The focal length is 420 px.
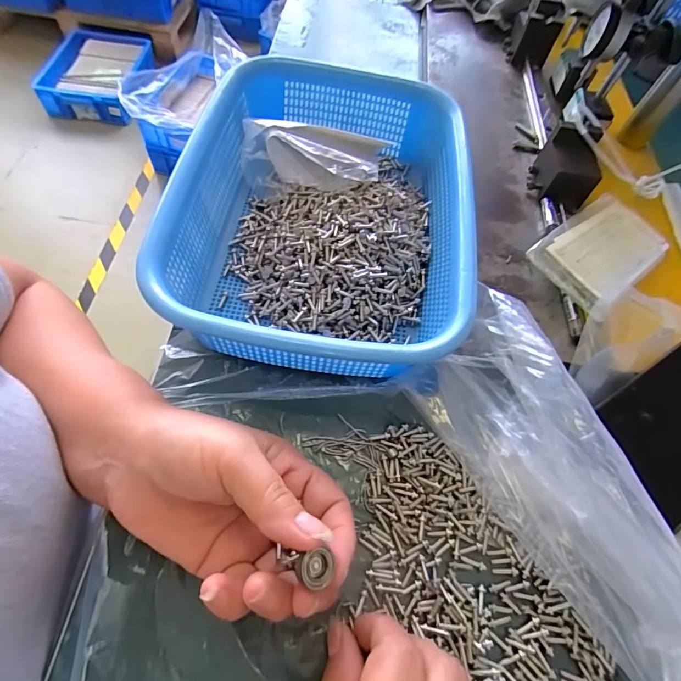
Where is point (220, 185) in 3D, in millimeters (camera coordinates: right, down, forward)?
(-97, -126, 338)

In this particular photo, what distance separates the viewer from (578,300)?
0.311 metres

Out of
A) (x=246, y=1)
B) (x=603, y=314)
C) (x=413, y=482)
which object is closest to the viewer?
(x=413, y=482)

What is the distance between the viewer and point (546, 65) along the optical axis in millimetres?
503

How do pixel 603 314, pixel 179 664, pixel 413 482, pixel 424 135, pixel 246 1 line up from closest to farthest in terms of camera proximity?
pixel 179 664 → pixel 413 482 → pixel 603 314 → pixel 424 135 → pixel 246 1

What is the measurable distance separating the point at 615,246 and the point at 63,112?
1.952m

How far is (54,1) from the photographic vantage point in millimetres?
1794

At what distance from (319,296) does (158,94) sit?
1.431 metres

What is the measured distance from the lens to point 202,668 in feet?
0.698

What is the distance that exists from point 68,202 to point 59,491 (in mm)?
1490

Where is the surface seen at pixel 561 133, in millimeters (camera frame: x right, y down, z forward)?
(200, -187, 378)

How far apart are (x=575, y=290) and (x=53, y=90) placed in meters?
1.946

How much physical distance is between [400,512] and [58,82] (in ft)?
6.467

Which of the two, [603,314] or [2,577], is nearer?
[2,577]

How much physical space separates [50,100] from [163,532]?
194.8cm

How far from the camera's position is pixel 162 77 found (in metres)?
1.350

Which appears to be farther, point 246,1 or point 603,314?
point 246,1

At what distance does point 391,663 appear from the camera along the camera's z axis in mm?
176

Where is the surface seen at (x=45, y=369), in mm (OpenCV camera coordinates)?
(-180, 18, 255)

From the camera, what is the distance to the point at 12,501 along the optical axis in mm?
192

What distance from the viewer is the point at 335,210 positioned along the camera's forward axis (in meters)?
0.326

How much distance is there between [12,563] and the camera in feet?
0.615

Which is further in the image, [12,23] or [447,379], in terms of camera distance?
[12,23]
